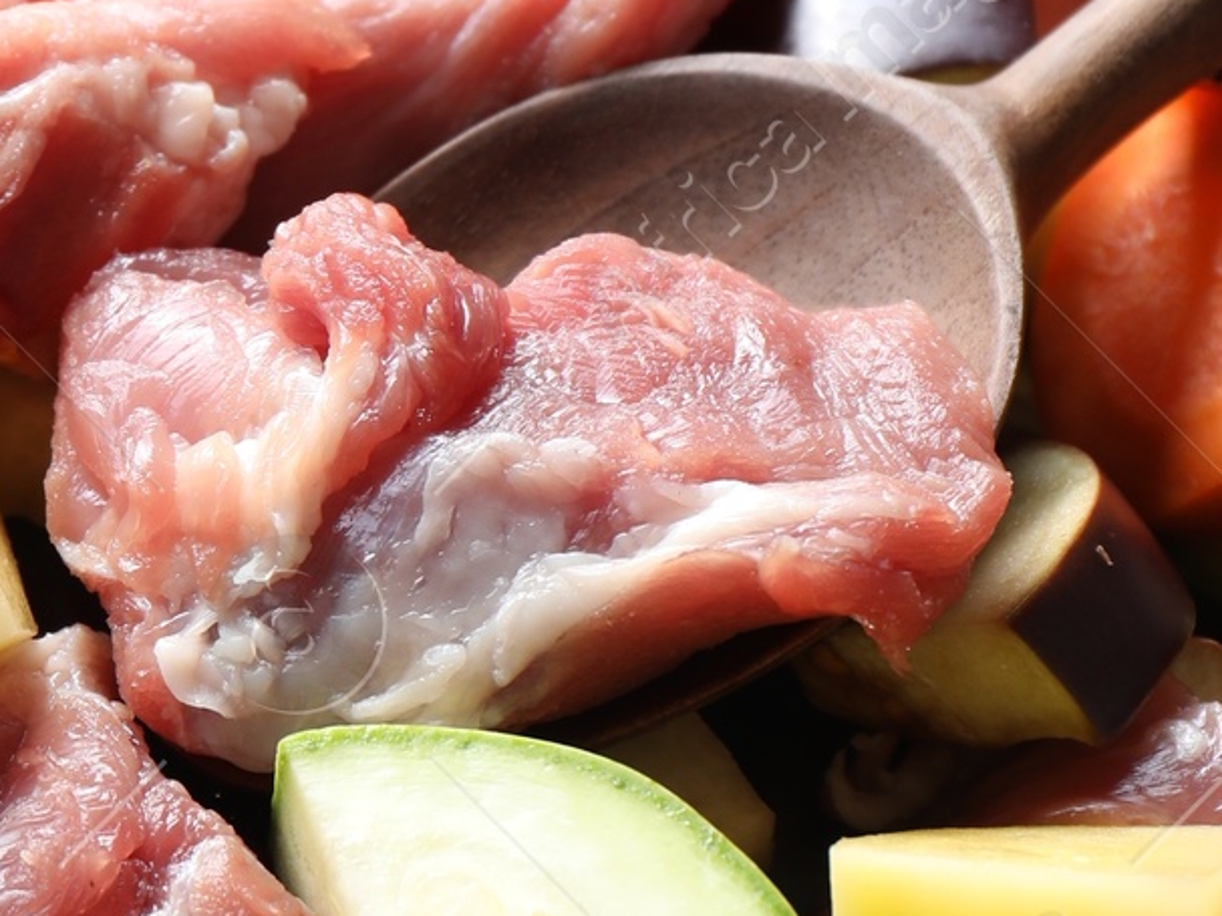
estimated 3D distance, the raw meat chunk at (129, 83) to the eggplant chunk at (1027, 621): 68 mm
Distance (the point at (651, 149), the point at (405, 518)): 44 mm
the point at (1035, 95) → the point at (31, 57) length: 68 mm
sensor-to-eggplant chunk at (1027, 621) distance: 374 mm
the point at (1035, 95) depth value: 392 mm
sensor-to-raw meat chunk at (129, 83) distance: 389 mm
